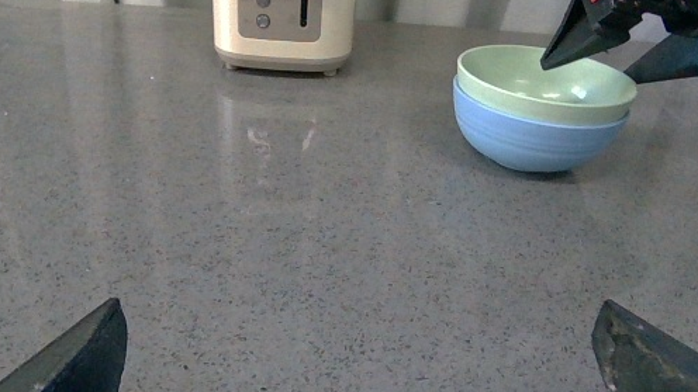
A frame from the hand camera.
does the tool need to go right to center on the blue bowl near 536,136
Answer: Yes.
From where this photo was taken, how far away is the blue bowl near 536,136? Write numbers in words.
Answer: Four hundred three millimetres.
